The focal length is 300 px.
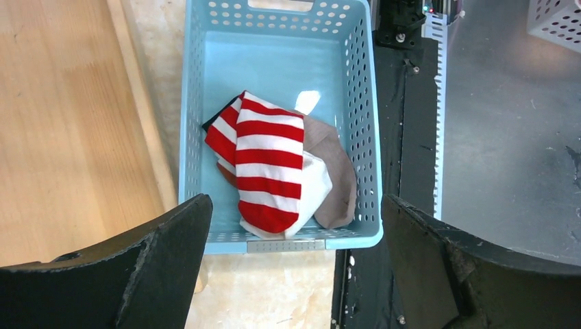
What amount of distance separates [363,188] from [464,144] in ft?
0.652

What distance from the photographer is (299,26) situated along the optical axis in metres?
0.393

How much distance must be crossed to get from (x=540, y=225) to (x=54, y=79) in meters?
0.691

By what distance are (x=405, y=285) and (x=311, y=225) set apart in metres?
0.264

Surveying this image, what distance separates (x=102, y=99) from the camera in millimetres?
360

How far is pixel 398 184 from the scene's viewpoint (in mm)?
410

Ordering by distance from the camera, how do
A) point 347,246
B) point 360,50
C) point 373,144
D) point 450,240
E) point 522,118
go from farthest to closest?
1. point 522,118
2. point 360,50
3. point 373,144
4. point 347,246
5. point 450,240

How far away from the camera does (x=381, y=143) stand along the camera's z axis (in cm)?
41.5

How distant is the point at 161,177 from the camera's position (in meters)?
0.315

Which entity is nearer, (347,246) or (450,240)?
(450,240)

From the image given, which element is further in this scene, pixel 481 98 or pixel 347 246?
pixel 481 98

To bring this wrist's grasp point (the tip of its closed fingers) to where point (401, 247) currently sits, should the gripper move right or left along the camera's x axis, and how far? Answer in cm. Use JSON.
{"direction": "right", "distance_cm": 4.4}

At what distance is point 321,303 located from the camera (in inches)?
14.76

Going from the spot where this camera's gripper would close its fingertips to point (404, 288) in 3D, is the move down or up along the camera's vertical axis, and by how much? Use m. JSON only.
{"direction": "down", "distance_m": 0.030}

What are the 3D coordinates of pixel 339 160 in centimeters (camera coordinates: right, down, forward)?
(5.8, -0.6, 39.2)

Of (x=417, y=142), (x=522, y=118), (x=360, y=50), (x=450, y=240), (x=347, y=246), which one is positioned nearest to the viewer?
(x=450, y=240)

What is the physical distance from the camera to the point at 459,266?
7.9 centimetres

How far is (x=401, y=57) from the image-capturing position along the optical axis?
438 millimetres

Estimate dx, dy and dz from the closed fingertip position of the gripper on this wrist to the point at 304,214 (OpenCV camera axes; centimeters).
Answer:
(1.0, 3.7, 18.6)

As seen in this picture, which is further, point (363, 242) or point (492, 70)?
point (492, 70)

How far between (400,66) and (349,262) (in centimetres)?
29.1

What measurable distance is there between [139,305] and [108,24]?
1.354 ft

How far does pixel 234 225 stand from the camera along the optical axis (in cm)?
36.6

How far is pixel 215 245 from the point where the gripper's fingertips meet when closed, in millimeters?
166

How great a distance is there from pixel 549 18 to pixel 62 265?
2.060 feet

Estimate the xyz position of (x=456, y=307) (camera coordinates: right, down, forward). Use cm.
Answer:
(4.4, 3.9, 8.0)

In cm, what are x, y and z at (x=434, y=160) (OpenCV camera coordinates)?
(19.8, -0.5, 42.1)
